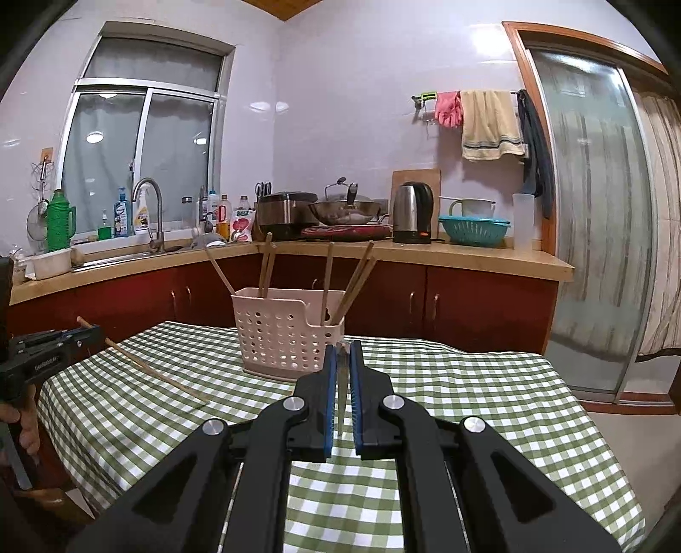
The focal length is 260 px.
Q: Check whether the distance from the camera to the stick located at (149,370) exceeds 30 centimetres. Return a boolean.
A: True
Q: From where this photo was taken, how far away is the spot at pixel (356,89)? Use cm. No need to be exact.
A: ~123 centimetres
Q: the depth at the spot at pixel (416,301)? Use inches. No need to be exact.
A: ~28 inches
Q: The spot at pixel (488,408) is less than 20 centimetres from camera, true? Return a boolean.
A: False
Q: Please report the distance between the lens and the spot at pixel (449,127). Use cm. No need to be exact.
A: ~92 centimetres
